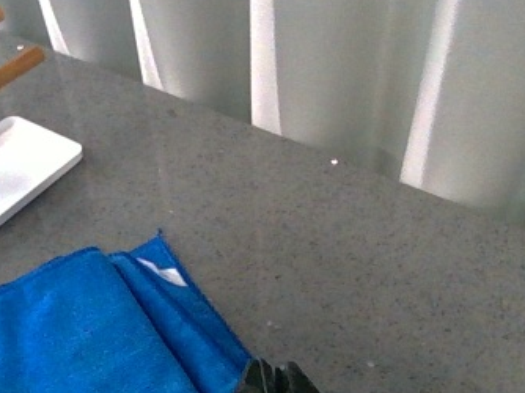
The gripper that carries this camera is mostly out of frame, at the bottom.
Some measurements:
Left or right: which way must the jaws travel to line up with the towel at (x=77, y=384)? left
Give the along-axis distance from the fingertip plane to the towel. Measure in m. about 0.240 m
